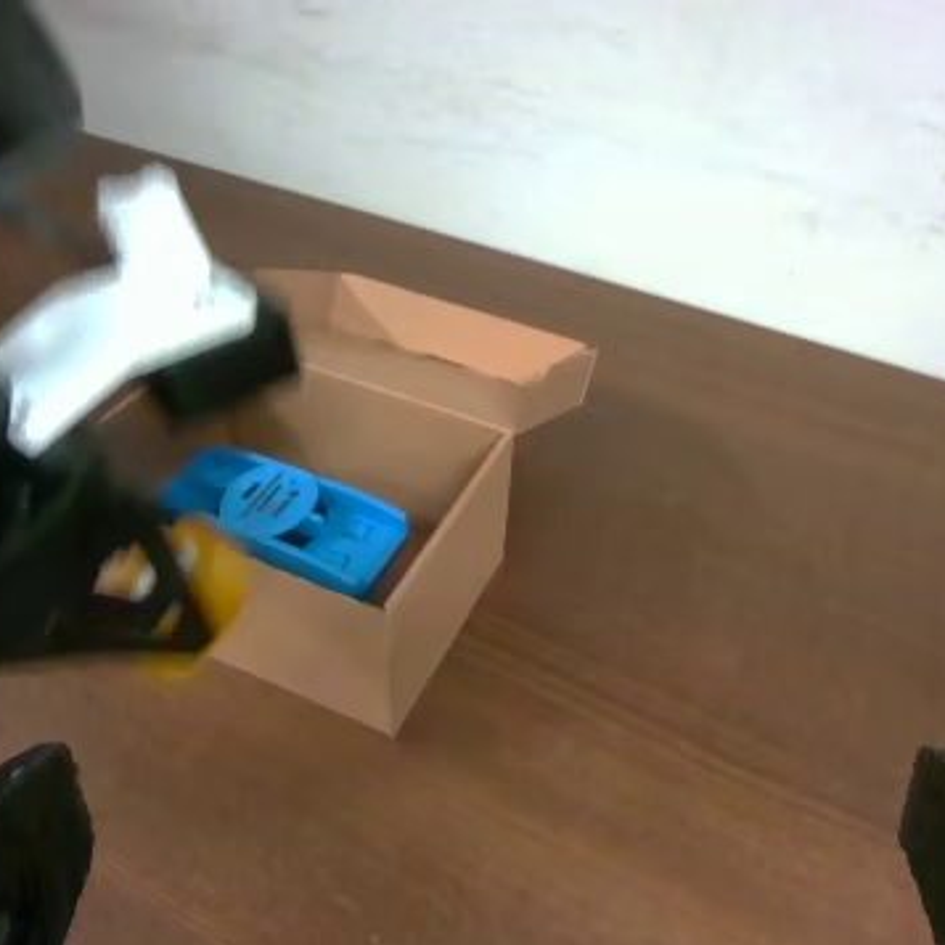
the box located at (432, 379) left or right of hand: left
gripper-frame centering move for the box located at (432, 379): 4.5 cm to the left, then 9.1 cm down
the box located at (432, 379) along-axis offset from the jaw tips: 41.8 cm
